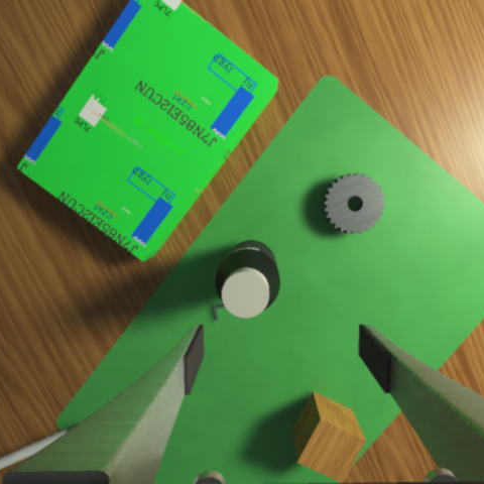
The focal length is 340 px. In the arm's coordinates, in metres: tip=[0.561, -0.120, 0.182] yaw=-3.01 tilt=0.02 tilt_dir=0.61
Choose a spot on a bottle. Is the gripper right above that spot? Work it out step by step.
Bottle: pixel (247, 281)
Going straight down, the gripper lands at: (273, 285)
Gap right in the image ≈ -0.017 m
Gap up in the image ≈ 0.008 m
Image right, in the arm's axes = (cos(yaw), sin(yaw)) = (cos(-3.01), sin(-3.01)) = (-0.991, -0.131)
Image up, in the arm's axes = (-sin(yaw), cos(yaw)) = (0.131, -0.991)
Move = gap right · image right + gap up · image up = -0.017 · (-0.991, -0.131) + 0.008 · (0.131, -0.991) = (0.018, -0.006) m
New position = tip + move = (0.561, -0.120) + (0.018, -0.006) = (0.579, -0.126) m
Length of the move = √(0.018² + (-0.006)²) = 0.019 m
Lined up (within 0.02 m)? 0.019 < 0.02, so yes
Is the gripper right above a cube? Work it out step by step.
Cube: pixel (328, 437)
Going straight down, the gripper lands at: (273, 285)
Gap right in the image ≈ 0.050 m
Gap up in the image ≈ -0.144 m
Image right, in the arm's axes = (cos(yaw), sin(yaw)) = (cos(-3.01), sin(-3.01)) = (-0.991, -0.131)
Image up, in the arm's axes = (-sin(yaw), cos(yaw)) = (0.131, -0.991)
Move = gap right · image right + gap up · image up = 0.050 · (-0.991, -0.131) + (-0.144) · (0.131, -0.991) = (-0.068, 0.136) m
New position = tip + move = (0.561, -0.120) + (-0.068, 0.136) = (0.493, 0.016) m
Length of the move = √((-0.068)² + 0.136²) = 0.152 m
Lined up (within 0.02 m)? 0.152 ≥ 0.02, so no
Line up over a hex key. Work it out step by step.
Hex key: pixel (215, 310)
Going straight down, the gripper lands at: (273, 285)
Gap right in the image ≈ -0.053 m
Gap up in the image ≈ -0.043 m
Image right, in the arm's axes = (cos(yaw), sin(yaw)) = (cos(-3.01), sin(-3.01)) = (-0.991, -0.131)
Image up, in the arm's axes = (-sin(yaw), cos(yaw)) = (0.131, -0.991)
Move = gap right · image right + gap up · image up = -0.053 · (-0.991, -0.131) + (-0.043) · (0.131, -0.991) = (0.047, 0.050) m
New position = tip + move = (0.561, -0.120) + (0.047, 0.050) = (0.608, -0.070) m
Length of the move = √(0.047² + 0.050²) = 0.069 m
Lined up already (within 0.02 m)? 0.069 ≥ 0.02, so no
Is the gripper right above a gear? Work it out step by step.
Gear: pixel (364, 200)
Going straight down, the gripper lands at: (273, 285)
Gap right in the image ≈ 0.082 m
Gap up in the image ≈ 0.061 m
Image right, in the arm's axes = (cos(yaw), sin(yaw)) = (cos(-3.01), sin(-3.01)) = (-0.991, -0.131)
Image up, in the arm's axes = (-sin(yaw), cos(yaw)) = (0.131, -0.991)
Move = gap right · image right + gap up · image up = 0.082 · (-0.991, -0.131) + 0.061 · (0.131, -0.991) = (-0.073, -0.071) m
New position = tip + move = (0.561, -0.120) + (-0.073, -0.071) = (0.488, -0.191) m
Length of the move = √((-0.073)² + (-0.071)²) = 0.102 m
Lined up (within 0.02 m)? 0.102 ≥ 0.02, so no
